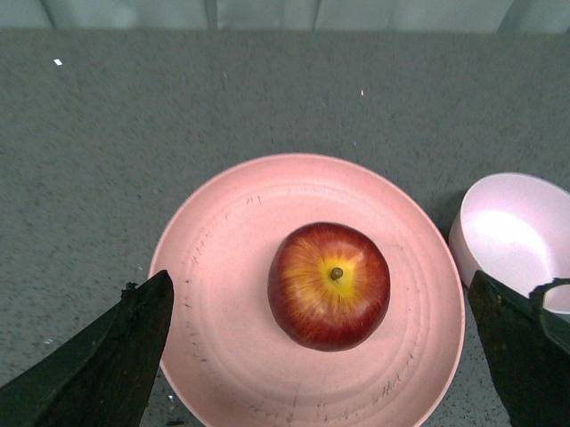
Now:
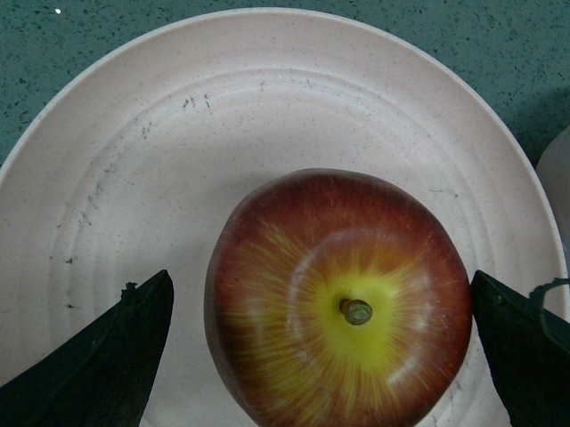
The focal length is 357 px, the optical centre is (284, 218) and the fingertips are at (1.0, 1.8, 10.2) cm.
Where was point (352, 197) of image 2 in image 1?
[332, 228]
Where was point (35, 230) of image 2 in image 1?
[172, 264]
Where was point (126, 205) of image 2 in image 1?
[216, 253]
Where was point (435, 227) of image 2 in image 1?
[368, 241]
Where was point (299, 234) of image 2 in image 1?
[312, 242]
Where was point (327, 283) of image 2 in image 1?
[324, 261]
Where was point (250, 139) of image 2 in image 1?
[283, 218]
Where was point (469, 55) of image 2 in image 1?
[406, 173]
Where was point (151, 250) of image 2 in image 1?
[230, 277]
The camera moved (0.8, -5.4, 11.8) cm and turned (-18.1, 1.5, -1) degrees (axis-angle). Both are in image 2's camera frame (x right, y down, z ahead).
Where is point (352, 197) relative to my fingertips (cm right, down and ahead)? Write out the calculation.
Same point in image 1: (332, 228)
Lens distortion: small
Without the rotation = (332, 228) rotated by (18.1, -1.5, 1) degrees = (325, 113)
Parallax in y = 113 - 197 = -84 px
Pixels from centre = 113 - 218 = -105 px
Depth = (focal length * move down - pixels from centre * move ahead) / parallax = (357 * (-5.4) - (-105) * 11.8) / (-84) = (-1927.8 - (-1239)) / (-84) = -688.8 / (-84) = 8.2 cm
Right of the camera = (x - centre x) * depth / focal length = (352 - 284) * 8.2 / 357 = 1.6 cm
Down from the camera = (y - centre y) * depth / focal length = (197 - 218) * 8.2 / 357 = -0.5 cm
From the fingertips = (right, down, depth) - fingertips = (1.6, -0.5, 8.2) - (1.0, 1.8, 10.2) = (0.6, -2.3, -2.0) cm
If I closed now, would that point be between the fingertips? no
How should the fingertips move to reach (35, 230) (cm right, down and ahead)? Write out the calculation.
Same point in image 1: (172, 264)
Lens distortion: small
Without the rotation = (172, 264) rotated by (18.1, -1.5, 1) degrees = (161, 148)
Parallax in x = 161 - 35 = 126 px
Pixels from centre = 161 - 284 = -123 px
Depth = (focal length * move right - pixels from centre * move ahead) / parallax = (357 * 0.8 - (-123) * 11.8) / 126 = (285.6 - (-1451.4)) / 126 = 1737 / 126 = 13.8 cm
Right of the camera: about -9.8 cm
Down from the camera: about 0.5 cm
From the fingertips = (right, down, depth) - fingertips = (-9.8, 0.5, 13.8) - (1.0, 1.8, 10.2) = (-10.8, -1.3, 3.6) cm
If I closed now, would that point be between the fingertips? no
